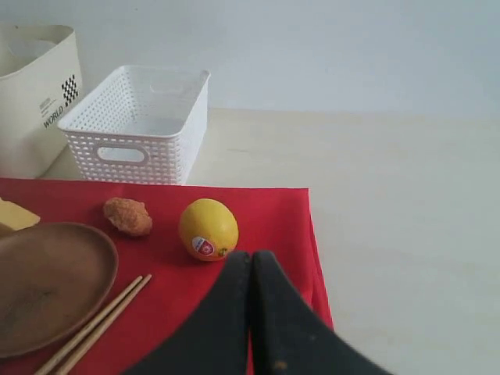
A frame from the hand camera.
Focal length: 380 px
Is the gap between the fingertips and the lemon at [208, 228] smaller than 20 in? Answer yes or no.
Yes.
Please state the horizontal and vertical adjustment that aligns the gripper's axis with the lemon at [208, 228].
Left by 1.4 in and down by 4.1 in.
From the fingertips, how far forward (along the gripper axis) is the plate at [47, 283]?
7.9 in.
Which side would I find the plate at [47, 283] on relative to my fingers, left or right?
Left.
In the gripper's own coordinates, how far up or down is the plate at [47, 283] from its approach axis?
Down by 5.8 in.
